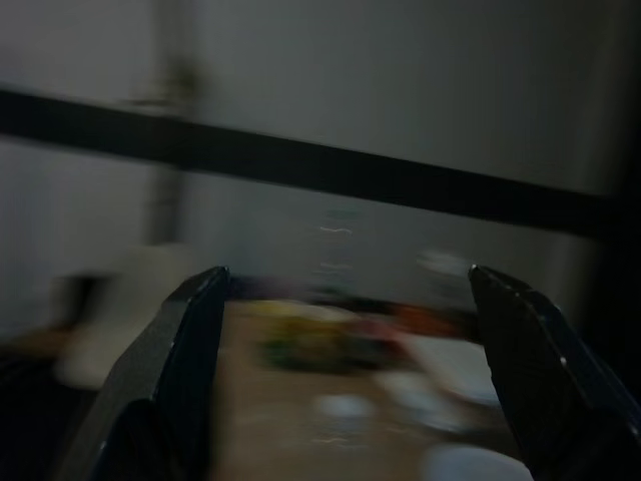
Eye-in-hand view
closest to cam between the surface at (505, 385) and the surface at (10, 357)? the surface at (505, 385)
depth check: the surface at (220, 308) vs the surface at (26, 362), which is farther the surface at (26, 362)
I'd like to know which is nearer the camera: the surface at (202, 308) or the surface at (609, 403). the surface at (609, 403)
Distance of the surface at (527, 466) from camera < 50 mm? no
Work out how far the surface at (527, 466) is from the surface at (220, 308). around 71 mm
